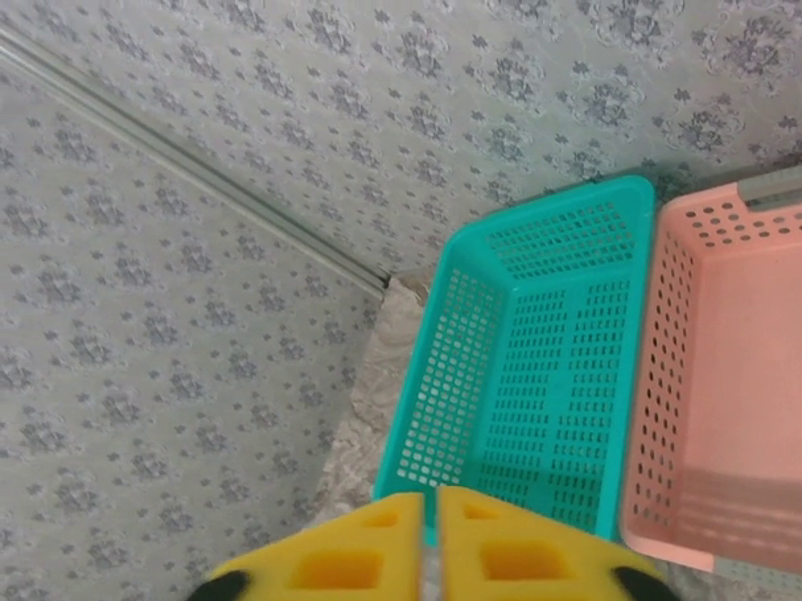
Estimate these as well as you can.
Operator: How far is it from the fingertips to the pink basket at (735,476)? Tell me briefly.
Robot: Right now, the pink basket at (735,476) is 15.7 inches from the gripper tips.
